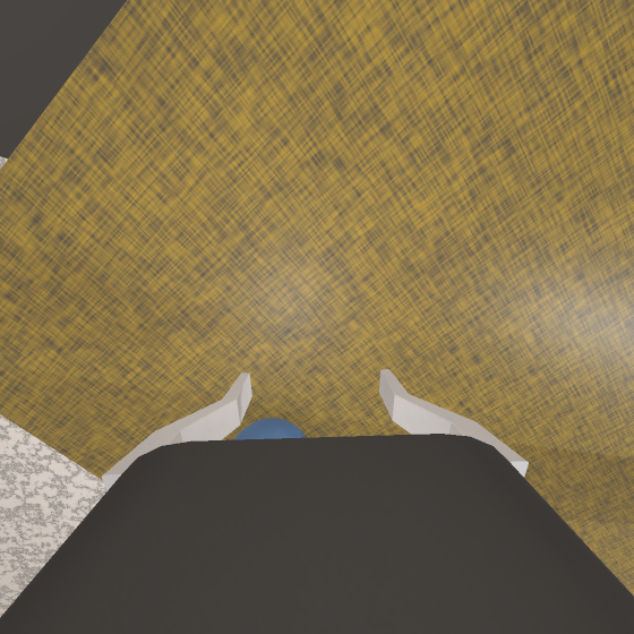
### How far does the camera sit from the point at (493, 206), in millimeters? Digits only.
145

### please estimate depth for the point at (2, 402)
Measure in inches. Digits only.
6.8

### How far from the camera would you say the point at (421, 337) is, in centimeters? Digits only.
16.9

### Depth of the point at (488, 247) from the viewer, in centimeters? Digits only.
15.2

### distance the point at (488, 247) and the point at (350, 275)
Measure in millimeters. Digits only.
95

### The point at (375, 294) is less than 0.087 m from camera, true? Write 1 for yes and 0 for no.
0

